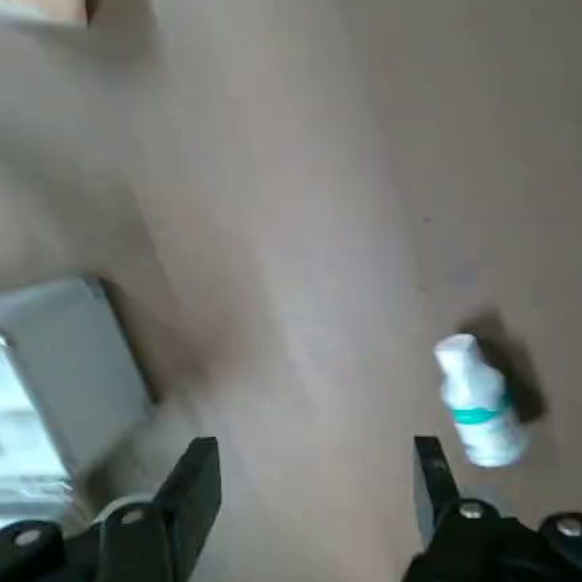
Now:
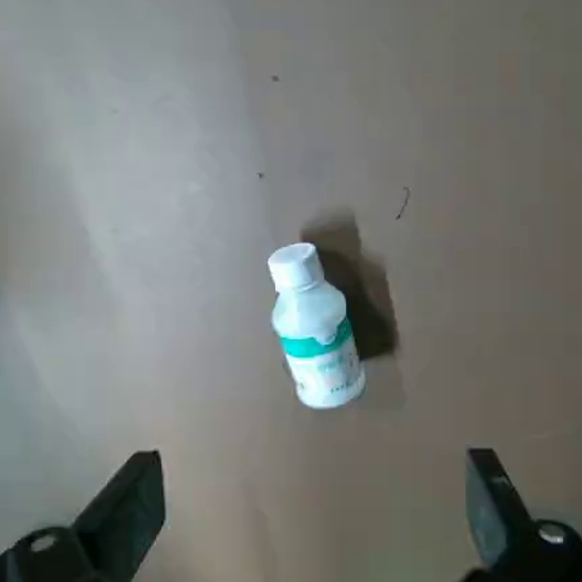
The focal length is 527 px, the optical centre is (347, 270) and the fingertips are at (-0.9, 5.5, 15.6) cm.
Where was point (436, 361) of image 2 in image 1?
out of view
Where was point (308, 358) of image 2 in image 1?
[476, 425]
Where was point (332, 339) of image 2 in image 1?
[496, 408]
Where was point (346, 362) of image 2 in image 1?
[510, 426]
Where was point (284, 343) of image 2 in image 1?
[453, 414]
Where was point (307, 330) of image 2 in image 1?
[474, 402]
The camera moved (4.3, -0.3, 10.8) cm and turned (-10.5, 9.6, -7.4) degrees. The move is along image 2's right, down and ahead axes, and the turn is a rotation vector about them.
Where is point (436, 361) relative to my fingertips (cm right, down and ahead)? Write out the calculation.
In image 1: out of view, so can't triangulate
Estimated depth ≈ 34.6 cm
Right of the camera = (x - centre x) * depth / focal length = (436 - 347) * 34.6 / 527 = 5.8 cm
Down from the camera = (y - centre y) * depth / focal length = (361 - 270) * 34.6 / 527 = 6.0 cm
From the fingertips = (right, down, depth) - fingertips = (5.8, 6.0, 34.6) - (-0.9, 5.5, 15.6) = (6.7, 0.5, 19.0) cm
Between the fingers? no
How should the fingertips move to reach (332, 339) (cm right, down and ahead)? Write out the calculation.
In image 1: (496, 408)
Lens distortion: small
With the camera's turn undone = (496, 408) rotated by (10.5, -9.6, 7.4) degrees = (389, 317)
Shift in x = 389 - 332 = 57 px
Pixels from centre = 389 - 347 = 42 px
Depth = (focal length * move right - pixels from centre * move ahead) / shift = (527 * 4.3 - 42 * 10.8) / 57 = (2266.1 - 453.6) / 57 = 1812.5 / 57 = 31.8 cm
Right of the camera = (x - centre x) * depth / focal length = (332 - 347) * 31.8 / 527 = -0.9 cm
Down from the camera = (y - centre y) * depth / focal length = (339 - 270) * 31.8 / 527 = 4.2 cm
From the fingertips = (right, down, depth) - fingertips = (-0.9, 4.2, 31.8) - (-0.9, 5.5, 15.6) = (0.0, -1.3, 16.2) cm
Between the fingers? no
